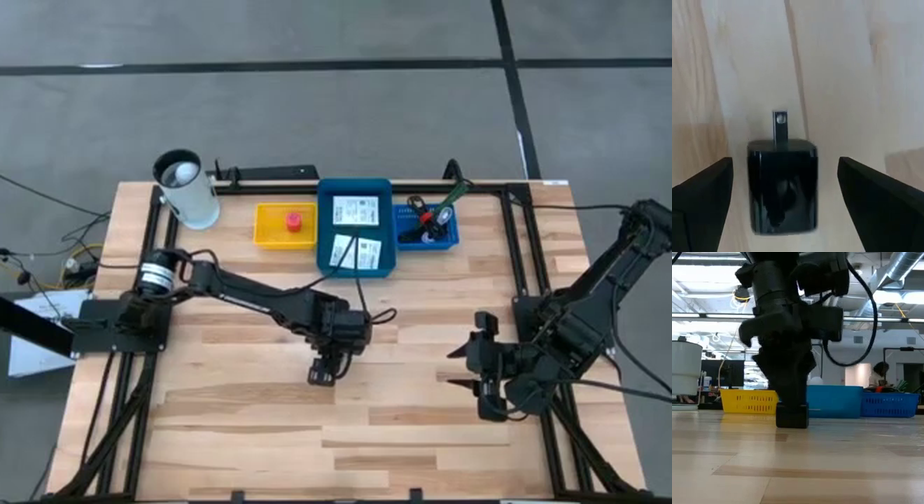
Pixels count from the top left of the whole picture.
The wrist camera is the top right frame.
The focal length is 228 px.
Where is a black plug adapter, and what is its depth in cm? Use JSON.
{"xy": [781, 185], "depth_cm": 9.8}
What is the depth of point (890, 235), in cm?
7.0
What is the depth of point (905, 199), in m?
0.07
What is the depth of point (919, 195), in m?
0.07
